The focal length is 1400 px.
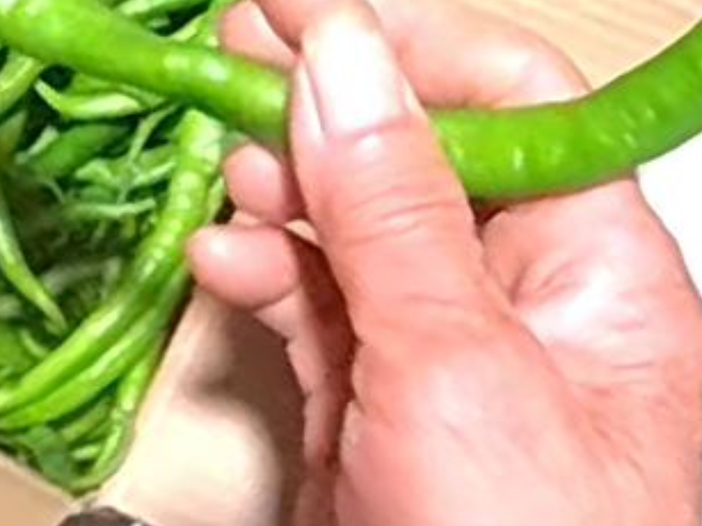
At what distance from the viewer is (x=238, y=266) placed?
0.241m

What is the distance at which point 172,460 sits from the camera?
0.397 metres

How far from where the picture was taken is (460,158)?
22.0cm

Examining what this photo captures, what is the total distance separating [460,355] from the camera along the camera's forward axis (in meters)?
0.190

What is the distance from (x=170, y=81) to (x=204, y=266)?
1.26 inches

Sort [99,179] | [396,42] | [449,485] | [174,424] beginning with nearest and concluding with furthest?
[449,485] < [396,42] < [174,424] < [99,179]

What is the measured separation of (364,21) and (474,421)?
65 millimetres

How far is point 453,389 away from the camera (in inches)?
7.41

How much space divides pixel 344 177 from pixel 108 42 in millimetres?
53

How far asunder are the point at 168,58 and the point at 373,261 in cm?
5.5

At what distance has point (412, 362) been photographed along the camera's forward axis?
0.632ft

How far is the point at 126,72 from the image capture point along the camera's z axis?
0.233 m

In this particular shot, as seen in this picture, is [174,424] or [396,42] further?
[174,424]

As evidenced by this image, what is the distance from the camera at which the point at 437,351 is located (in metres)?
0.191

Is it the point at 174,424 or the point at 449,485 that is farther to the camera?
the point at 174,424

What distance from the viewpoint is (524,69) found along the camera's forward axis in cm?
22.7

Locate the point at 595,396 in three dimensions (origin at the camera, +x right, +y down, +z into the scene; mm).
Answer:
(34, 19, 206)

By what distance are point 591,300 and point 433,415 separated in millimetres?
37

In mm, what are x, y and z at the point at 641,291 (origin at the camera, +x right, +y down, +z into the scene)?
(42, 4, 213)

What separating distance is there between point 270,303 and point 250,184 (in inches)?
0.95

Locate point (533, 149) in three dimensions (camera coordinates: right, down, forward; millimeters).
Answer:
(27, -17, 216)

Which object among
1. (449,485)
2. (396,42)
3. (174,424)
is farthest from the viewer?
(174,424)
